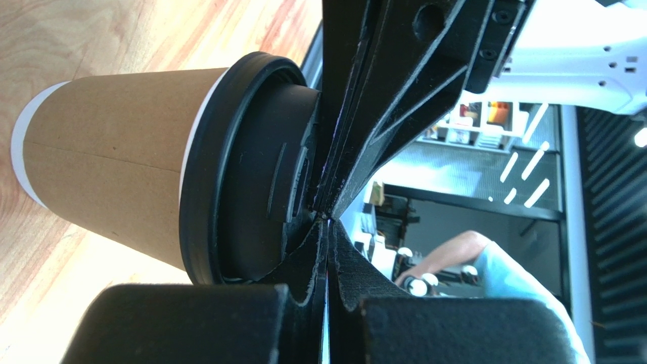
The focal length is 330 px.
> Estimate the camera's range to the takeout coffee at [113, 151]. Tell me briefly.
9.9 centimeters.
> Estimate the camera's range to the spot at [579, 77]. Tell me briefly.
32.1 centimeters.
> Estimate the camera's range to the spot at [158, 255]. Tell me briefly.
10.5 centimeters.
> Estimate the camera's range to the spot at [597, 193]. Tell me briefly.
317.9 centimeters.
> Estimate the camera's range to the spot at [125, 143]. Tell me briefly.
9.8 centimeters.
